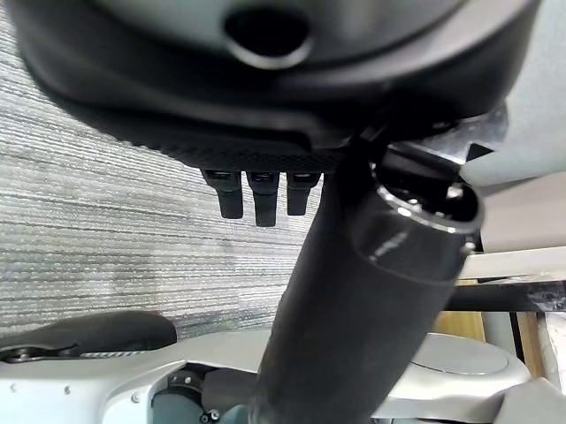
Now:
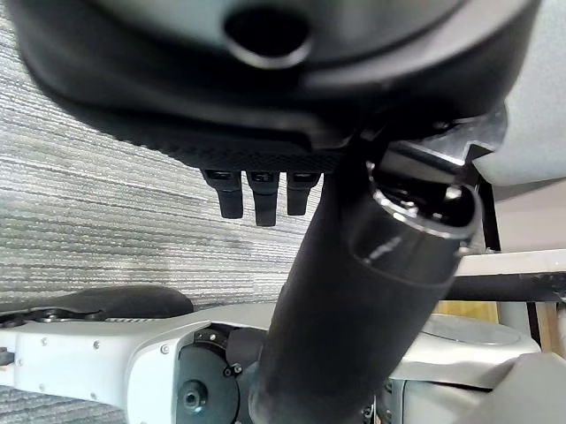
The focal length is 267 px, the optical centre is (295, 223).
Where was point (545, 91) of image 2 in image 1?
[519, 94]
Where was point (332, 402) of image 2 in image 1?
out of view
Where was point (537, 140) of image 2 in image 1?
[513, 142]
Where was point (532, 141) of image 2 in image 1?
[509, 143]
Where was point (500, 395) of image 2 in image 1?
out of view
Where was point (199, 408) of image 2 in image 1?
out of view
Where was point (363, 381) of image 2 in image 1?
on the gripper
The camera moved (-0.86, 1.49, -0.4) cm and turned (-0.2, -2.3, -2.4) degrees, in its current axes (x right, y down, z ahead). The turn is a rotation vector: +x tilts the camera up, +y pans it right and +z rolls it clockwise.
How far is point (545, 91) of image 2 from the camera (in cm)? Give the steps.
In image 1: (519, 94)
Lens distortion: small
With the camera's turn undone = (519, 94) rotated by (0.2, 2.3, 2.4) degrees = (544, 98)
Shift in y = 98 − 91 = 7 px, too small to triangulate
Depth ≈ 40.8 cm
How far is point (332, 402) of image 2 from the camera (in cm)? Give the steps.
In image 1: out of view, so can't triangulate
Depth ≈ 7.7 cm
